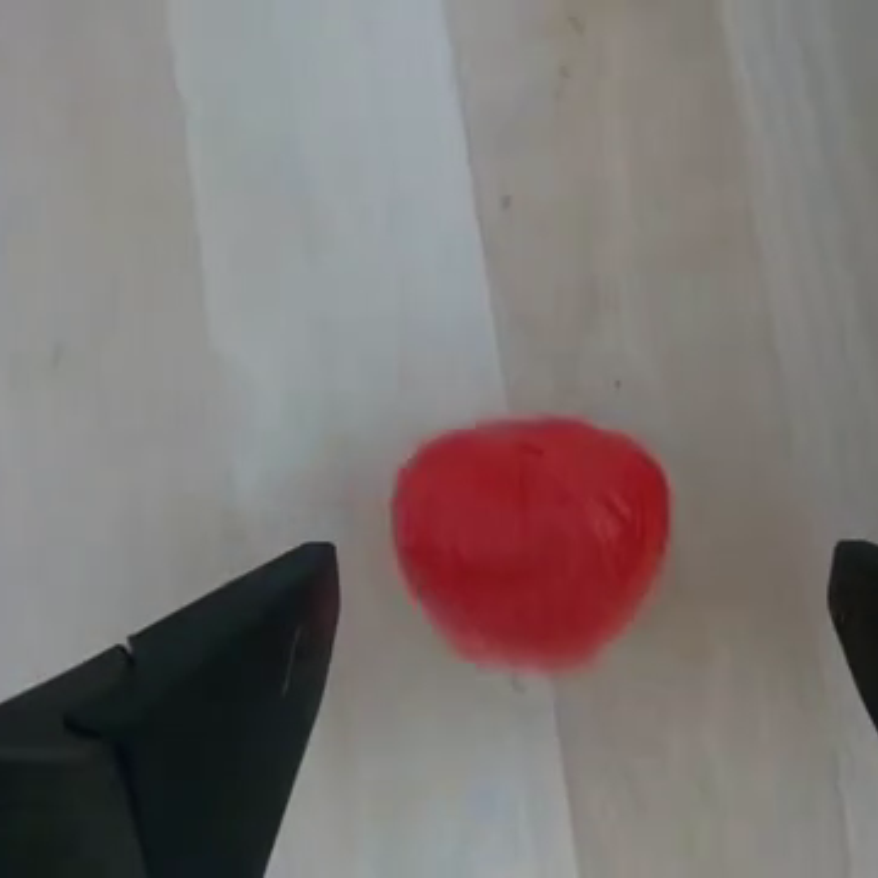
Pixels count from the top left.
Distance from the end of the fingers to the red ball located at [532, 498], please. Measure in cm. 1.6 cm
